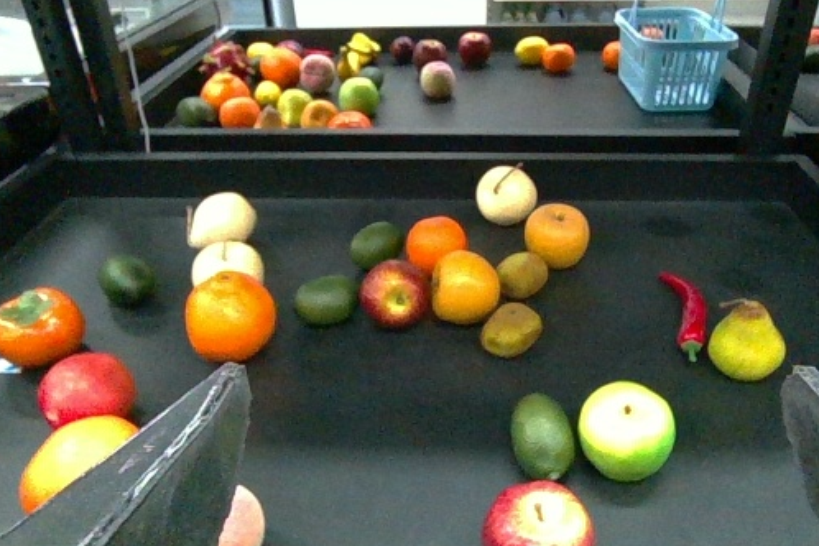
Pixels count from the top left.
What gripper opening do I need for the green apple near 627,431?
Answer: 8.6 cm.
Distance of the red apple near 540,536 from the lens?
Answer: 47.3 cm.
